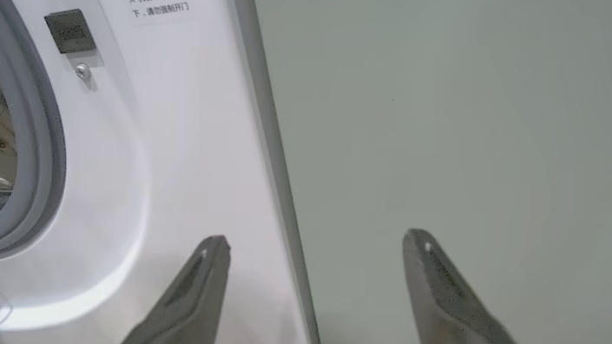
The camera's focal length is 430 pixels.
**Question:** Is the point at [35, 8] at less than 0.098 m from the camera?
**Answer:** nope

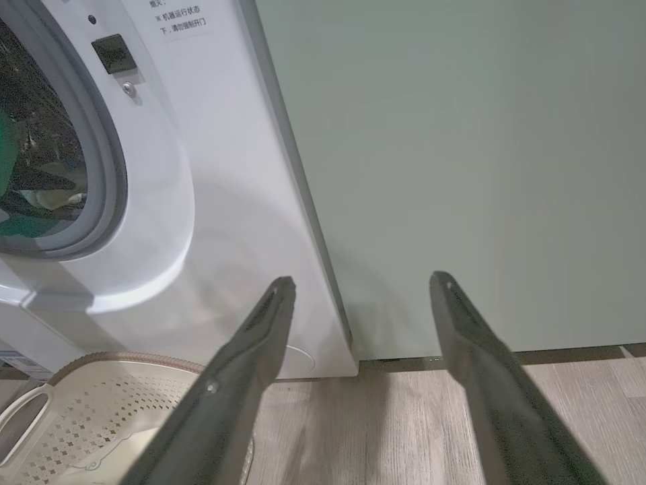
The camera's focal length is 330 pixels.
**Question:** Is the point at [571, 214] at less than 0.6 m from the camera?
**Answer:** yep

